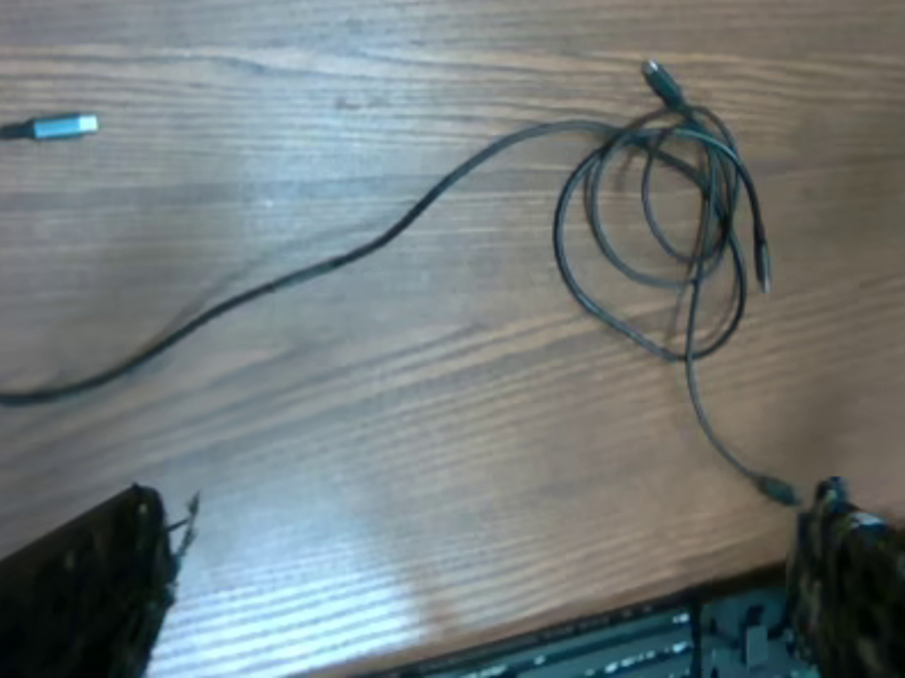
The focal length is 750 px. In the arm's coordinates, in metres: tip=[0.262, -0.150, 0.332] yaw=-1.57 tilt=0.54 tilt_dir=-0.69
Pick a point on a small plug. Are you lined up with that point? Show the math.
Small plug: pixel (63, 127)
Where the gripper would land: (272, 299)
Error right in the picture: about -0.101 m
Error up in the picture: about 0.089 m
Picture right, in the arm's axes = (cos(yaw), sin(yaw)) = (cos(-1.57), sin(-1.57)) = (0.001, -1.000)
Picture up, in the arm's axes = (-sin(yaw), cos(yaw)) = (1.000, 0.001)
Move = error right * picture right + error up * picture up = -0.101 * (0.001, -1.000) + 0.089 * (1.000, 0.001) = (0.089, 0.101) m
Target = tip + move = (0.262, -0.150) + (0.089, 0.101) = (0.351, -0.049) m
Length of the move = sqrt(0.089^2 + 0.101^2) = 0.135 m
Lined up (within 0.02 m)? 0.135 >= 0.02, so no
